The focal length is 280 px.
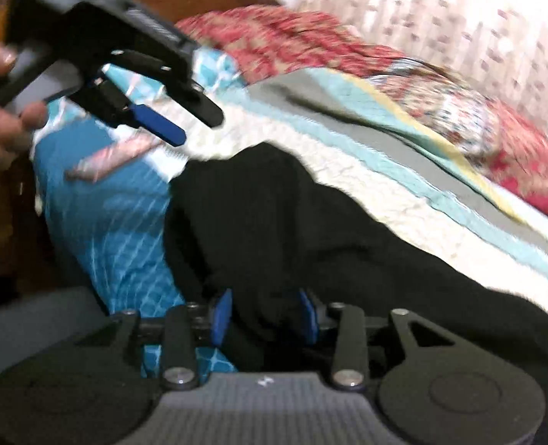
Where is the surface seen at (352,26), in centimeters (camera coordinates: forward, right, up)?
(118.4, 41.4, 100.5)

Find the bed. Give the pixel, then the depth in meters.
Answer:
[405,194], 0.435 meters

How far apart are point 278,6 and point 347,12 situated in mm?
358

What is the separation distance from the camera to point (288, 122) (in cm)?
62.3

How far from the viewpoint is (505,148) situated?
1.645 ft

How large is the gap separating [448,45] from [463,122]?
0.725 meters

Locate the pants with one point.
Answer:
(308, 224)

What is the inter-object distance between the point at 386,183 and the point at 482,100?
66.9cm

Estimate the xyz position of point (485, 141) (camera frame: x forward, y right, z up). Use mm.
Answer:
(529, 506, 193)

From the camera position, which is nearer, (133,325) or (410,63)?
(133,325)

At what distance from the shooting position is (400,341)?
6.8 centimetres

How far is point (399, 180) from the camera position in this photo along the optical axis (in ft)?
1.556

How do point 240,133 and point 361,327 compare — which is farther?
point 240,133

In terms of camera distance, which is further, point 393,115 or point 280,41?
point 280,41

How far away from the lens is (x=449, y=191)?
48.0 centimetres

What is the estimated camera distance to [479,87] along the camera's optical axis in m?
0.926

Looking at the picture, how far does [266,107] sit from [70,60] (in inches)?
24.25

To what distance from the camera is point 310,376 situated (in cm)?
5.7

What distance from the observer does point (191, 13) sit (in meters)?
0.863
